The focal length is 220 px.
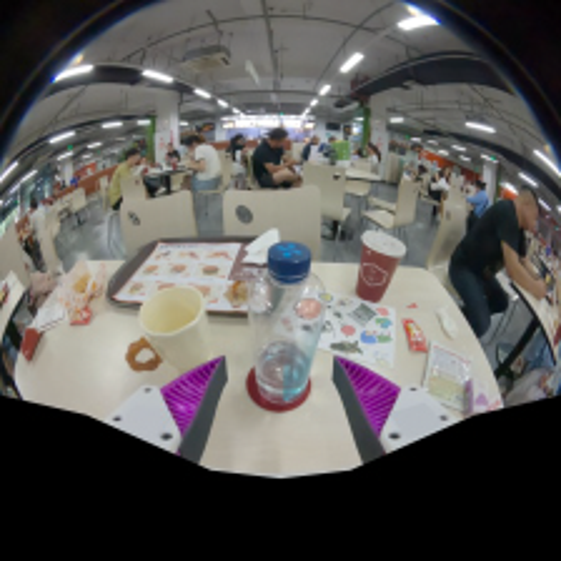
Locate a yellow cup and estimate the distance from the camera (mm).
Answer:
(171, 316), 291 mm

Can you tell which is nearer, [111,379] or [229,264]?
[111,379]

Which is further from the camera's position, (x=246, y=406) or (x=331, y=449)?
(x=246, y=406)

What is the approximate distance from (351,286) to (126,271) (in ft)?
1.796

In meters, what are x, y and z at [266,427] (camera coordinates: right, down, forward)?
(-0.019, 0.183, 0.226)

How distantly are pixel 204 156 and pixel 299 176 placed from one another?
1.139 metres

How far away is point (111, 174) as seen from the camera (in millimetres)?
4356

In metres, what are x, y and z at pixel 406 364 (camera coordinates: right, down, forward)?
(0.206, 0.140, 0.297)

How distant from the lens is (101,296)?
39.2 centimetres

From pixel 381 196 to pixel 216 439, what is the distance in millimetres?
5130

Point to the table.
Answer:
[101,376]

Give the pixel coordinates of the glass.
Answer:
[284,369]

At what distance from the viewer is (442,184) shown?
2821 mm

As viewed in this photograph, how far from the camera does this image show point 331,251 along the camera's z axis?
2.144m

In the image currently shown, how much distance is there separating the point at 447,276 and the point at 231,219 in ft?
4.013

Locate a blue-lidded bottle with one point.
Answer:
(291,266)

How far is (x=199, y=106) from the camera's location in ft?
15.680

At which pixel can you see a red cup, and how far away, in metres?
[379,264], 0.364 metres

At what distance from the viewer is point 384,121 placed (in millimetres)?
4603

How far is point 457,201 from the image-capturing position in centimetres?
214.8

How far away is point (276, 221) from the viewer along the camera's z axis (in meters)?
0.721

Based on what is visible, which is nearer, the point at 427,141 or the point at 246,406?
the point at 246,406

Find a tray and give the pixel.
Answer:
[176, 264]
